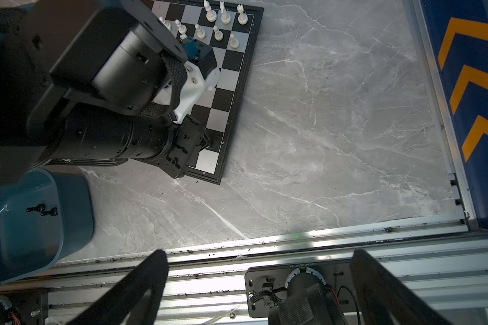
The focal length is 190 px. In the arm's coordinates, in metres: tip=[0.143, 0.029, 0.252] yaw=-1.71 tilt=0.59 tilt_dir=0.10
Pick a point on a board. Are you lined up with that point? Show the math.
Board: pixel (215, 110)
Spot straight below the gripper: (277, 196)
Gap right in the picture ~ -0.111 m
Gap up in the picture ~ 0.144 m
Picture right, in the arm's axes = (cos(yaw), sin(yaw)) = (cos(-1.71), sin(-1.71)) = (-0.139, -0.990)
Picture up, in the arm's axes = (-sin(yaw), cos(yaw)) = (0.990, -0.139)
Move = gap right * picture right + gap up * picture up = -0.111 * (-0.139, -0.990) + 0.144 * (0.990, -0.139) = (0.158, 0.090) m
Target = tip + move = (0.143, 0.029) + (0.158, 0.090) = (0.301, 0.119) m
Length of the move = sqrt(0.158**2 + 0.090**2) = 0.182 m
Lined up (within 0.02 m)? 0.182 >= 0.02, so no
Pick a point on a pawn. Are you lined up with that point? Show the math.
Pawn: pixel (234, 42)
Spot straight below the gripper: (277, 196)
Gap right in the picture ~ -0.076 m
Gap up in the picture ~ 0.262 m
Picture right, in the arm's axes = (cos(yaw), sin(yaw)) = (cos(-1.71), sin(-1.71)) = (-0.139, -0.990)
Picture up, in the arm's axes = (-sin(yaw), cos(yaw)) = (0.990, -0.139)
Move = gap right * picture right + gap up * picture up = -0.076 * (-0.139, -0.990) + 0.262 * (0.990, -0.139) = (0.270, 0.039) m
Target = tip + move = (0.143, 0.029) + (0.270, 0.039) = (0.413, 0.068) m
Length of the move = sqrt(0.270**2 + 0.039**2) = 0.273 m
Lined up (within 0.02 m)? 0.273 >= 0.02, so no
